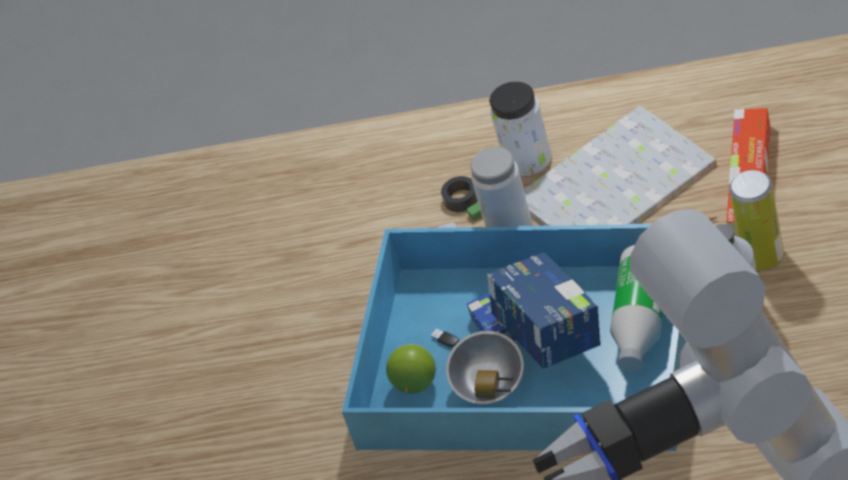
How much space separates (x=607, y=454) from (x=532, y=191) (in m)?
0.810

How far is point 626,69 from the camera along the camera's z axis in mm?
4809

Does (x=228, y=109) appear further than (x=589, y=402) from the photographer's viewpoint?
Yes

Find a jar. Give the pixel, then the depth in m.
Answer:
[499, 189], 3.395 m

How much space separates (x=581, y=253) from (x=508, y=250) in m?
0.094

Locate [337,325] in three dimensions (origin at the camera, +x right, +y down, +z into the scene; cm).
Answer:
(-11.1, 11.0, 347.2)

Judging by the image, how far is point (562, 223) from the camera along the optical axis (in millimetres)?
3494

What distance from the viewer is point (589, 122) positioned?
3.625 metres

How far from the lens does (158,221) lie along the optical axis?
12.048ft

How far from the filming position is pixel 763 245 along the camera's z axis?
3.343 m

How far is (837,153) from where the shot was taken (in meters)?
3.490

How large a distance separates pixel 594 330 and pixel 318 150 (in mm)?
594

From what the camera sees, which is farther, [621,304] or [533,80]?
[533,80]

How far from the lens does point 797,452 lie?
9.646 feet

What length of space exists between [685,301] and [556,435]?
59.3cm

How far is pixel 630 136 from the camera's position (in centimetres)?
357.5

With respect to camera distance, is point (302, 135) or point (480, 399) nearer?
point (480, 399)

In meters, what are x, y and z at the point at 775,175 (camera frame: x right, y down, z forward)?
(0.454, -0.083, 3.487)
